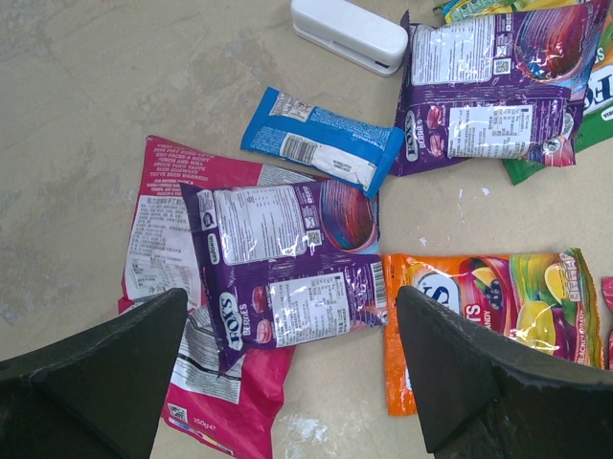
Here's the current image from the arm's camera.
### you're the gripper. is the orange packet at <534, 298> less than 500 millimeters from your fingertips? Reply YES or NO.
YES.

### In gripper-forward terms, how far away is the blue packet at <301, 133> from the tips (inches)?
About 8 inches.

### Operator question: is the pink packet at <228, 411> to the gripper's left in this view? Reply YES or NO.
YES.

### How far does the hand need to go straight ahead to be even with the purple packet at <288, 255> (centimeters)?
About 9 centimeters.

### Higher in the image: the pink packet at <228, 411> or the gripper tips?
The gripper tips.

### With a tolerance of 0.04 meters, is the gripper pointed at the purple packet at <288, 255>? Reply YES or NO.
NO.

